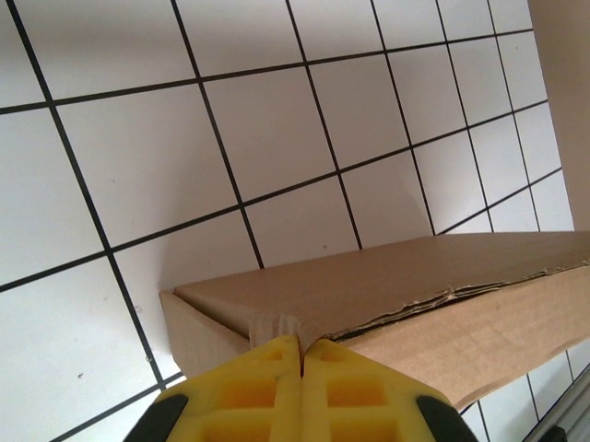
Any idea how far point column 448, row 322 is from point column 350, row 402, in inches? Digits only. 2.9
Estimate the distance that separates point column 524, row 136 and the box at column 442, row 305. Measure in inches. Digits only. 18.1
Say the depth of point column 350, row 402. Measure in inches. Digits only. 2.8
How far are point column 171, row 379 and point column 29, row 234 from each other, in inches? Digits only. 5.3
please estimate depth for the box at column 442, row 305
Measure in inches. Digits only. 5.2
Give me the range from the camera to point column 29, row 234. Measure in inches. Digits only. 8.7
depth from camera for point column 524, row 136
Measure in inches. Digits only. 19.1
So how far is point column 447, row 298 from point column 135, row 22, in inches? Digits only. 10.5
